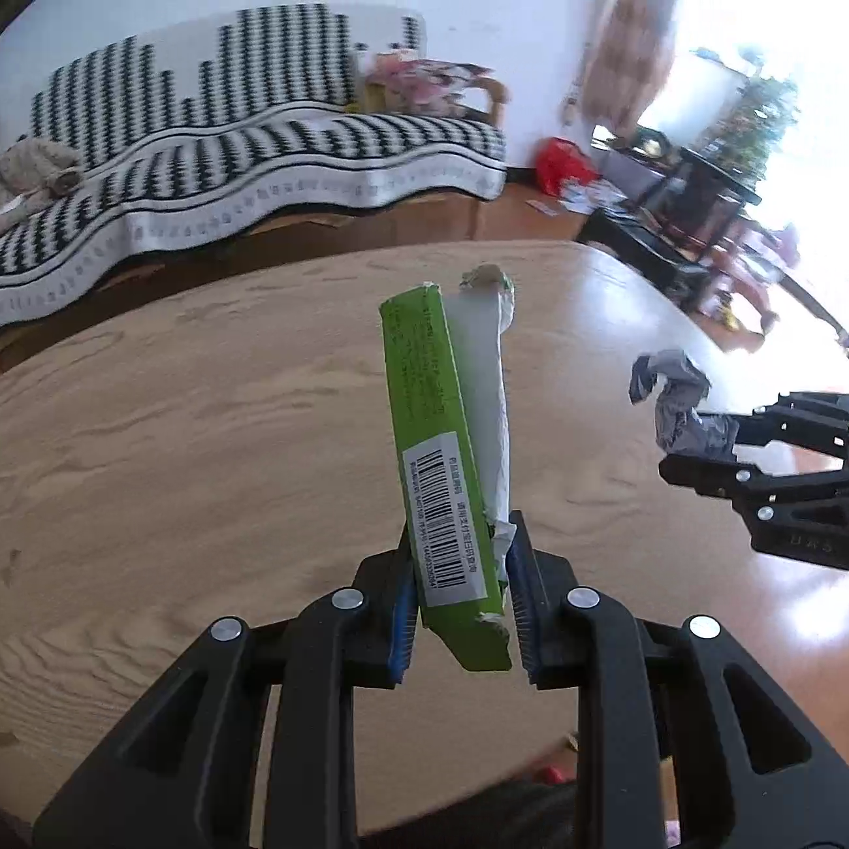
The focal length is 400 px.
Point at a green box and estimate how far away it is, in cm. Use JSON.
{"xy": [460, 597], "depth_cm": 8.9}
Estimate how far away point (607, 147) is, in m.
2.14
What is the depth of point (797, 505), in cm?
12.1
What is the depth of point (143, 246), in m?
0.61
